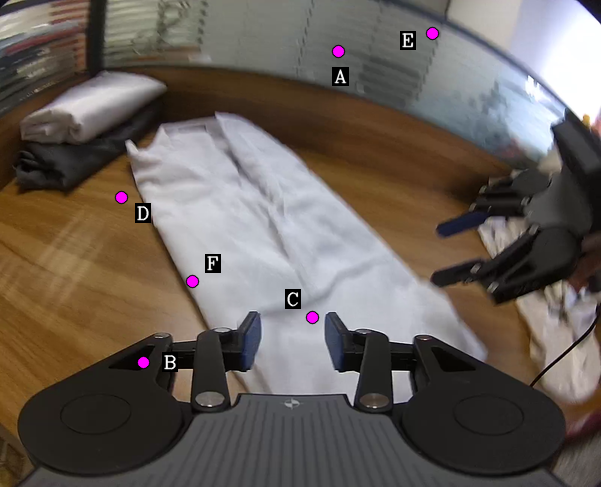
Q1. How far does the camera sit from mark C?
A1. Roughly 0.258 m from the viewpoint.

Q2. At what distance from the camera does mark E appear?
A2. Its depth is about 0.328 m.

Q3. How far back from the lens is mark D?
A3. That's 0.346 m.

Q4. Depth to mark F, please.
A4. Approximately 0.253 m.

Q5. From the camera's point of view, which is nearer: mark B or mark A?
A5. Mark B, by the look of it.

